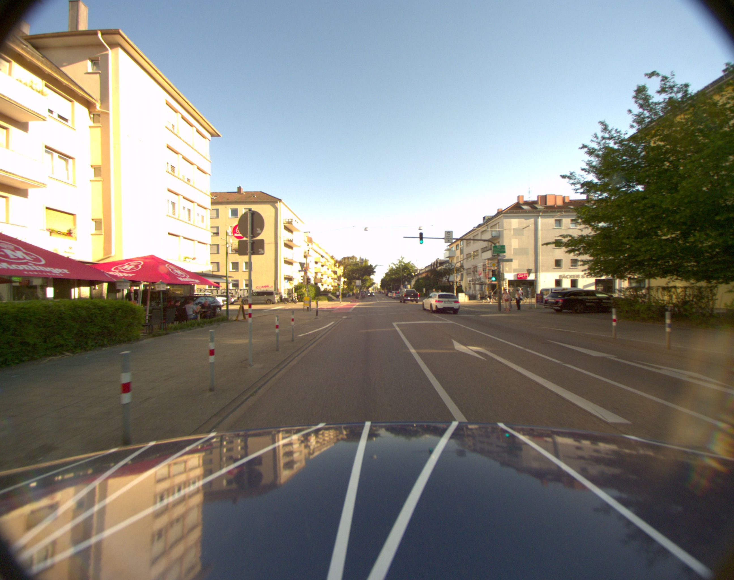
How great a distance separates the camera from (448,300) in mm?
16232

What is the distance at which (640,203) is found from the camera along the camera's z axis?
8.90 m

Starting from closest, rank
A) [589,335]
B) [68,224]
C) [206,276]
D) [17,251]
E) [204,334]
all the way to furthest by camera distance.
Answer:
[17,251]
[589,335]
[204,334]
[68,224]
[206,276]

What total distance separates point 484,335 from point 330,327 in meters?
6.82

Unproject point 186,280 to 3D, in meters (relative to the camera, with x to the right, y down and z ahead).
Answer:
(-7.83, -0.52, 11.10)

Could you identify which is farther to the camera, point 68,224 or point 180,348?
point 68,224

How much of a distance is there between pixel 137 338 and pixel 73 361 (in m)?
1.63

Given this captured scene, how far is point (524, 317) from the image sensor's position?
49.7 feet

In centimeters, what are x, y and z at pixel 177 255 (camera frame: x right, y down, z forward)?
(-1278, -253, 1725)

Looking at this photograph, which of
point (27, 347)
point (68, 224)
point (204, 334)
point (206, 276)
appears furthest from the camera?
point (206, 276)

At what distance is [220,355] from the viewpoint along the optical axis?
680 centimetres

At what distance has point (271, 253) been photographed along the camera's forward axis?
39.7 meters

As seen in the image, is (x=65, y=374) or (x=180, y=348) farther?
(x=180, y=348)

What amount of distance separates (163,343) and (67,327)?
8.40 feet

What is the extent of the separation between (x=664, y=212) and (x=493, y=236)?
29.7 meters

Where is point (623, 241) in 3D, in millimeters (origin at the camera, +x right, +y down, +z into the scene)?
(9900, -2009, 10008)

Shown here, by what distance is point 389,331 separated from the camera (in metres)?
10.5

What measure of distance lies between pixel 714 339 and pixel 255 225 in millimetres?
13231

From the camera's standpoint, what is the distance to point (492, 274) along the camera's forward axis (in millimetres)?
37146

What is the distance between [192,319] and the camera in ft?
36.5

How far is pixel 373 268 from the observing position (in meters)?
59.9

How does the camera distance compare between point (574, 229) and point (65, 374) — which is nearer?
point (65, 374)

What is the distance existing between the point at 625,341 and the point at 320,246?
66.2 m
